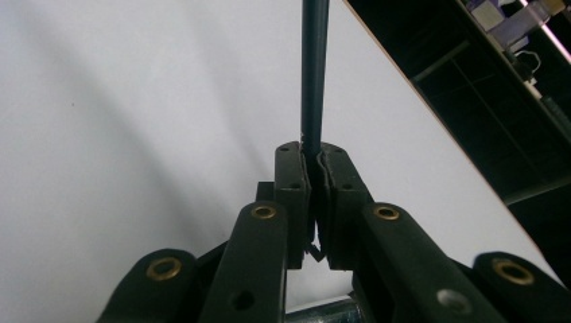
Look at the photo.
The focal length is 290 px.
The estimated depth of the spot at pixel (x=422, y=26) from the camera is 1.431 m.
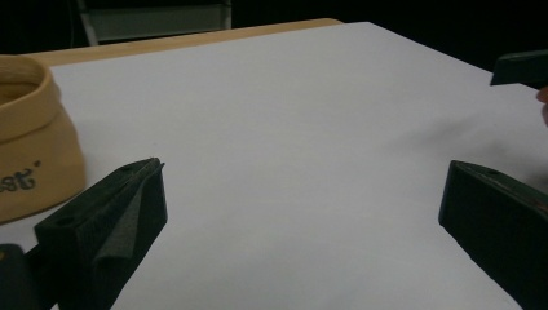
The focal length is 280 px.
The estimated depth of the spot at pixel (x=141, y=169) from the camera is 0.078 m.
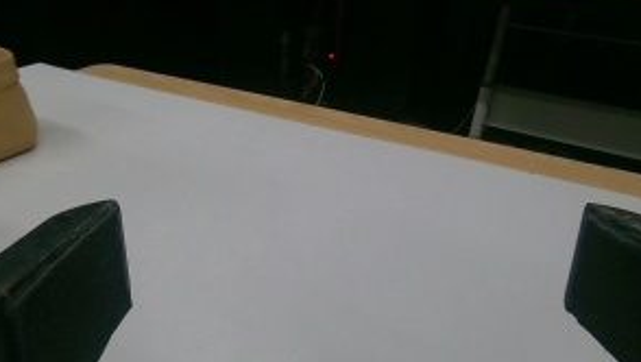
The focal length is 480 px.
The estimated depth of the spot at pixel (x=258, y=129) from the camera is 0.449 m.
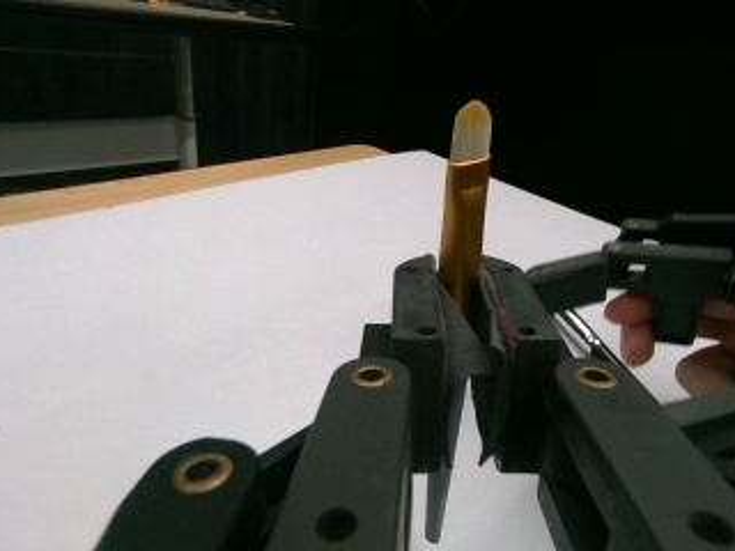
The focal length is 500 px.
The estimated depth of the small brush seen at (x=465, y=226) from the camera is 0.100 m.
